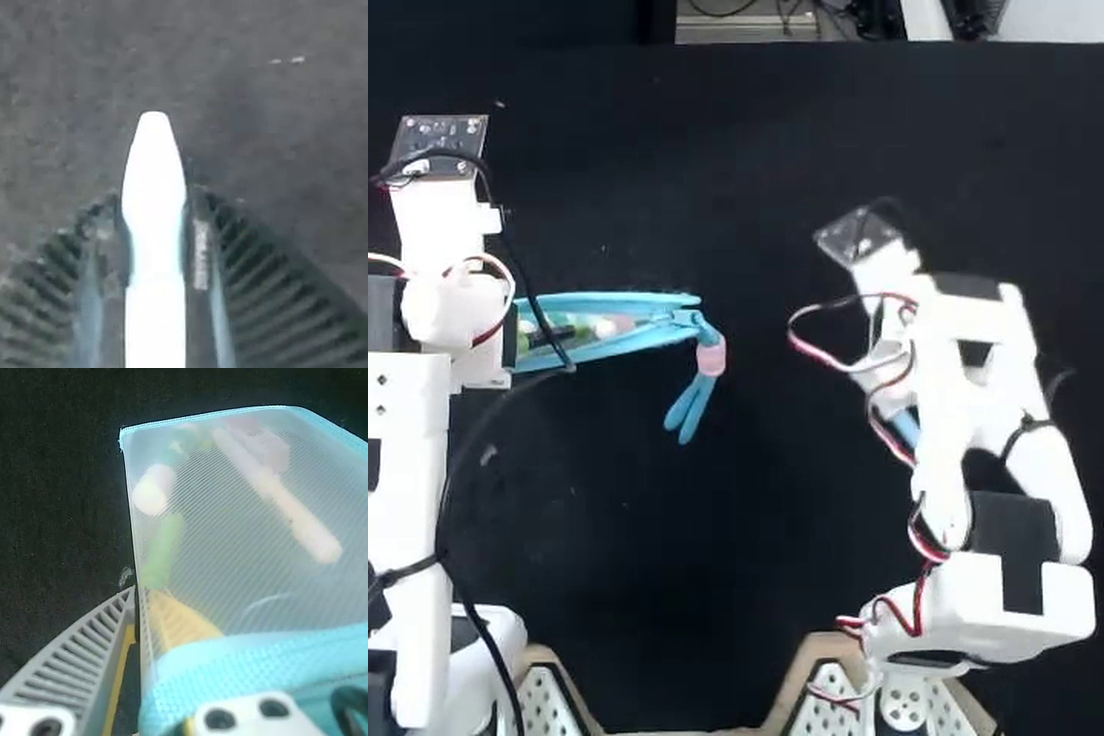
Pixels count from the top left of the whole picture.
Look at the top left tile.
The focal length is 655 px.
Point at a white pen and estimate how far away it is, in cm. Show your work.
Position in the image: (154, 264)
Edges: (125, 296), (184, 296)
Size in pixels = 184 - 125 = 59 px
Actual size ≈ 1.2 cm
Distance = focal length * actual size / size in pixels = 655 * 1.2 / 59 = 13.3 cm
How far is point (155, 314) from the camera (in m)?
0.133
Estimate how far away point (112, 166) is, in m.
0.141
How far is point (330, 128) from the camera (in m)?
0.139
